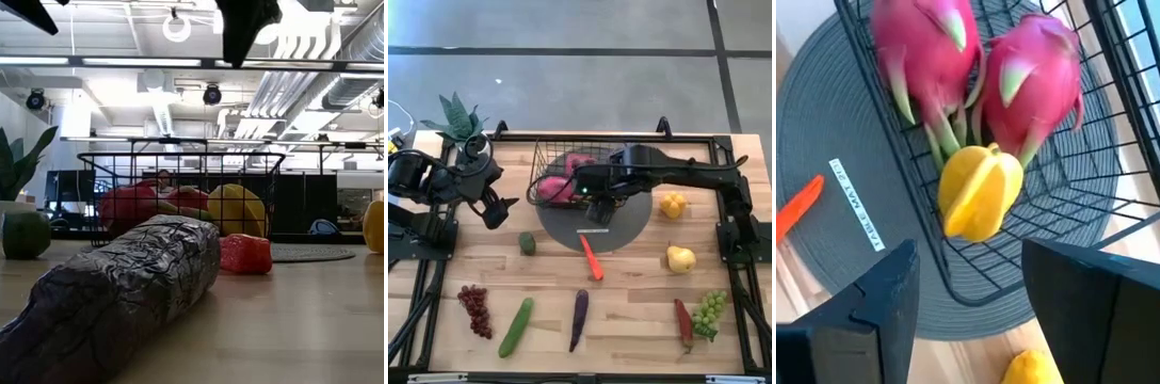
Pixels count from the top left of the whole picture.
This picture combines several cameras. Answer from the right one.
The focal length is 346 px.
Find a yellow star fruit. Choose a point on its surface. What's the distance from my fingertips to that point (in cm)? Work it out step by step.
Where the fingertips would meet: pixel (973, 250), depth ~ 10.9 cm
Yellow star fruit: pixel (979, 192), depth ~ 28.8 cm
Forward = object depth - fingertip depth = 28.8 - 10.9 = 17.9 cm
Right of the fingertips ~ 2.2 cm
Down from the fingertips ~ -1.8 cm
Distance = sqrt(forward**2 + right**2 + down**2) = sqrt(17.9**2 + 2.2**2 + (-1.8)**2) = 18.1 cm
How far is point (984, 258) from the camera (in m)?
0.369
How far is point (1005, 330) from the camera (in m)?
0.375
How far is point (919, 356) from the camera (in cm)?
35.4
